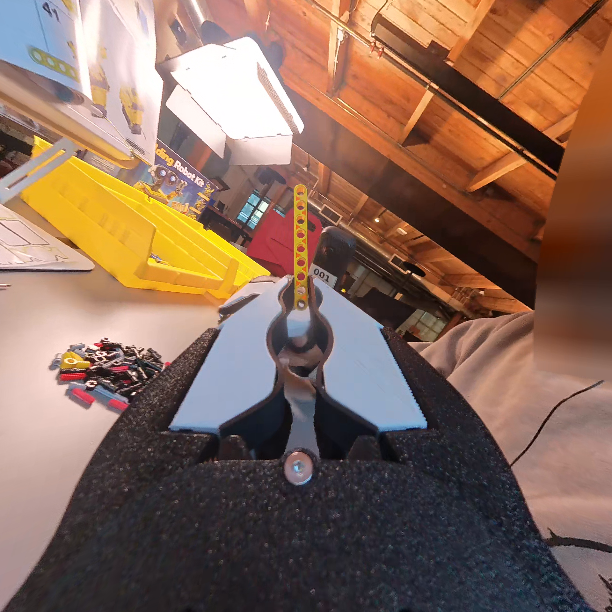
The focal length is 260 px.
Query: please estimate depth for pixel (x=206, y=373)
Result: About 78 millimetres from the camera.
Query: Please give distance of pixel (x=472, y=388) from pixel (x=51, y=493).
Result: Looks like 390 millimetres.
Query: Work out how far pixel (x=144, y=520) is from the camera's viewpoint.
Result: That's 45 millimetres.
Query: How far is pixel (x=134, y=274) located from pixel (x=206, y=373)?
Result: Looks like 364 millimetres.
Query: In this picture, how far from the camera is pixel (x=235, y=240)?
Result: About 4457 millimetres from the camera.
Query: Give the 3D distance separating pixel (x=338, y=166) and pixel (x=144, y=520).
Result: 4641 millimetres or so.
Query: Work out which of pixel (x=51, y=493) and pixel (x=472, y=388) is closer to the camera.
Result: Pixel (x=51, y=493), it seems.
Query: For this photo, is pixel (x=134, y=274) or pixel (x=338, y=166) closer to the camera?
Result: I'd say pixel (x=134, y=274).
